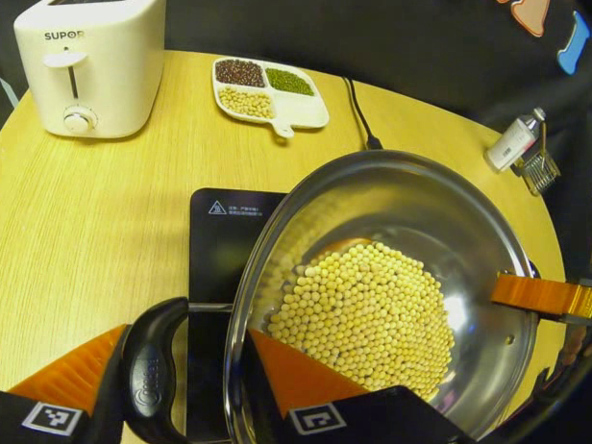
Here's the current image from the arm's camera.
Input: what depth is the white toaster at (96, 59) at
Output: 183 mm.
Input: Next: the black induction cooktop at (230, 232) or point (246, 30), which is closer to the camera?
Output: The black induction cooktop at (230, 232).
Input: Determine the distance from the white toaster at (96, 59) to the steel pot at (436, 217).
Output: 325 mm.
